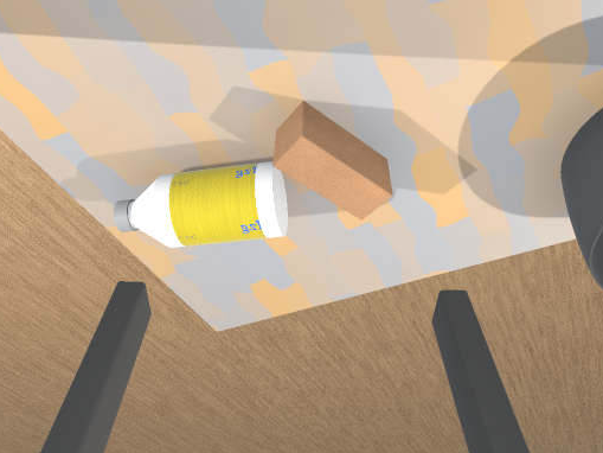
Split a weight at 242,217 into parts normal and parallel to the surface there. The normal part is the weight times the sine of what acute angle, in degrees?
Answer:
~70°
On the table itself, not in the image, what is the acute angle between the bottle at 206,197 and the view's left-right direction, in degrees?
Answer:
~10°
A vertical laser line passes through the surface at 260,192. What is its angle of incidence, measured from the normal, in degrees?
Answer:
~54°
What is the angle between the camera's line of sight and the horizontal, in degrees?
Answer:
~44°
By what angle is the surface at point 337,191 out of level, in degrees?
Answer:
~0°
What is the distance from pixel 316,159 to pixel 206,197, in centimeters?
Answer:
~10 cm
